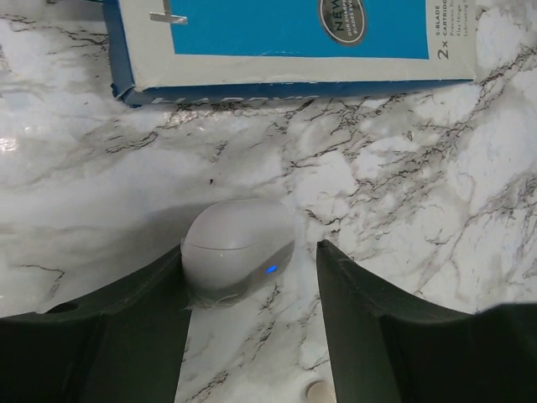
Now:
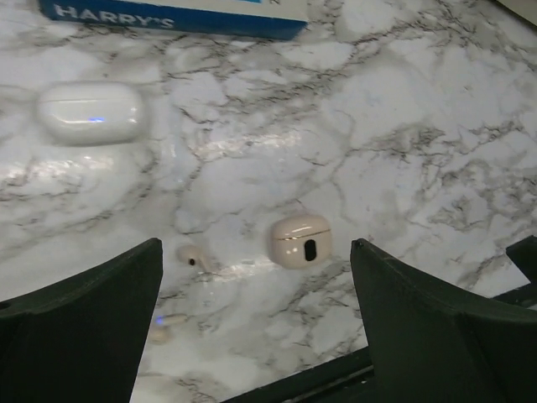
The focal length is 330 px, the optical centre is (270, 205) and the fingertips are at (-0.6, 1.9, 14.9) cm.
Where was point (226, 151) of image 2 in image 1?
[354, 253]
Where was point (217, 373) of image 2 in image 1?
out of view
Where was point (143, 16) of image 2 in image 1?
[283, 96]
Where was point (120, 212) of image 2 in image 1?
[237, 369]
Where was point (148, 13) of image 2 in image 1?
[291, 93]
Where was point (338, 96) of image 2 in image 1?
[463, 155]
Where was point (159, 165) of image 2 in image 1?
[282, 294]
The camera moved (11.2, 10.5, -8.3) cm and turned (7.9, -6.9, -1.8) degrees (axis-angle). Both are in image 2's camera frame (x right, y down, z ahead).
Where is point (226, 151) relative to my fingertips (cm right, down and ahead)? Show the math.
In image 1: (354, 253)
Lens distortion: small
Corrected for the turn = (354, 253) rotated by (-7.9, 6.9, 1.8) degrees = (399, 307)
Shift in x = 399 - 226 = 173 px
Pixels from centre = 399 - 270 = 129 px
Depth = (focal length * move right - pixels from centre * move ahead) / shift = (330 * 11.2 - 129 * (-8.3)) / 173 = (3696 - (-1070.7)) / 173 = 4766.7 / 173 = 27.6 cm
Right of the camera = (x - centre x) * depth / focal length = (226 - 270) * 27.6 / 330 = -3.7 cm
Down from the camera = (y - centre y) * depth / focal length = (151 - 205) * 27.6 / 330 = -4.5 cm
Offset = (right, down, depth) - fingertips = (-3.7, -4.5, 27.6) - (-0.6, 1.9, 14.9) = (-3.1, -6.4, 12.7) cm
Would the fingertips close on that exact spot? no
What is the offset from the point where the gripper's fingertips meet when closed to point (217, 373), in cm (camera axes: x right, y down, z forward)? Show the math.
In image 1: out of view, so can't triangulate
Estimated depth ~ 27.5 cm
Right of the camera = (x - centre x) * depth / focal length = (217 - 270) * 27.5 / 330 = -4.4 cm
Down from the camera = (y - centre y) * depth / focal length = (373 - 205) * 27.5 / 330 = 14.0 cm
Offset = (right, down, depth) - fingertips = (-4.4, 14.0, 27.5) - (-0.6, 1.9, 14.9) = (-3.8, 12.1, 12.6) cm
Would the fingertips close on that exact spot? no
